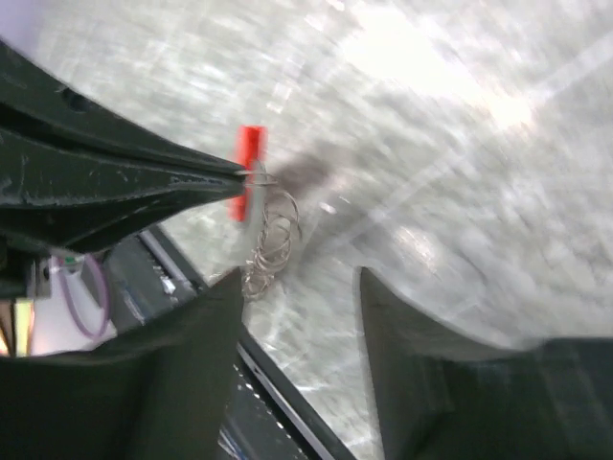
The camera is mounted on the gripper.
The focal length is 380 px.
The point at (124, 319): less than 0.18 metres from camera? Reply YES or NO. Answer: NO
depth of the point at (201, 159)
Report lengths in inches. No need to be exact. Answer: 6
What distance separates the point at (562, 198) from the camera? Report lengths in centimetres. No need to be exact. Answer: 19
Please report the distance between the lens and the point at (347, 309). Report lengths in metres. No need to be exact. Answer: 0.27
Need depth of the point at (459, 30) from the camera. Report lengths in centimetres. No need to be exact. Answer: 21
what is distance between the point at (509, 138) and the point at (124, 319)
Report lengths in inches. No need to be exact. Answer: 17
